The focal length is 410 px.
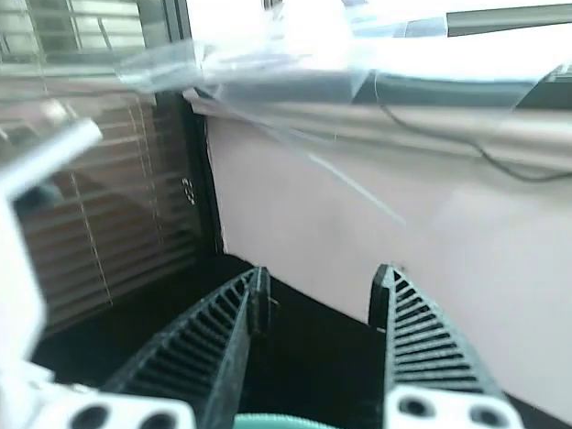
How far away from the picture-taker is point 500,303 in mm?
469

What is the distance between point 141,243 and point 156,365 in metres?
0.731

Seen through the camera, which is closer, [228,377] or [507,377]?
[228,377]

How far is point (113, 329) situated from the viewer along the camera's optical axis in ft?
2.145

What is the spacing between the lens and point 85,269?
70.4cm

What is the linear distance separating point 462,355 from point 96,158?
27.34 inches

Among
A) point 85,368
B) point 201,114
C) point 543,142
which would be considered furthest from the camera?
point 201,114

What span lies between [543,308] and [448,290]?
0.112m

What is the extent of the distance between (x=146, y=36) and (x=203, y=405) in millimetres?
721

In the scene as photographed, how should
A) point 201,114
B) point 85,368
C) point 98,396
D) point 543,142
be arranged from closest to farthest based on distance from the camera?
1. point 98,396
2. point 543,142
3. point 85,368
4. point 201,114

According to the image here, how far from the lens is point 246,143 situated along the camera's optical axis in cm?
76.8

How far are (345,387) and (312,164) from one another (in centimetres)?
33.0

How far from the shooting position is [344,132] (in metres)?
0.562

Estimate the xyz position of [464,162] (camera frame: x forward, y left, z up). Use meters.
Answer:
(0.459, -0.200, 0.058)

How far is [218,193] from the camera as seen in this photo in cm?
91.2

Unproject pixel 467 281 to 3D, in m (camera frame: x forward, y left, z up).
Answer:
(0.497, -0.220, -0.082)

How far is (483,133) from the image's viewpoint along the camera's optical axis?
419mm

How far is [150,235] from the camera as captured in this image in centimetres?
78.4

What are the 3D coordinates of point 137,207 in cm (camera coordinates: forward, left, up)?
(75.6, 26.6, 1.2)

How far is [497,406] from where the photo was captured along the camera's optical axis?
2.99 inches

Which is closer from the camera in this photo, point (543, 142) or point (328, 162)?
point (543, 142)

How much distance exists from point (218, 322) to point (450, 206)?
0.441m

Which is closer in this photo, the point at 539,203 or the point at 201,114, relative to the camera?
the point at 539,203
